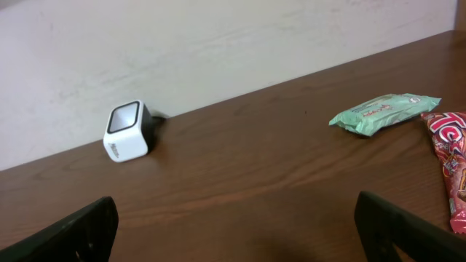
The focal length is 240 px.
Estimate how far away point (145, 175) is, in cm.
43.1
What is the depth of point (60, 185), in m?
0.50
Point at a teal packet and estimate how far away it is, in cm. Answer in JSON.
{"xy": [382, 113], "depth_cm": 32.9}
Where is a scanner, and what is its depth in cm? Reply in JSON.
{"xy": [128, 131], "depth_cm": 46.6}
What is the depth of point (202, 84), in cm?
56.9
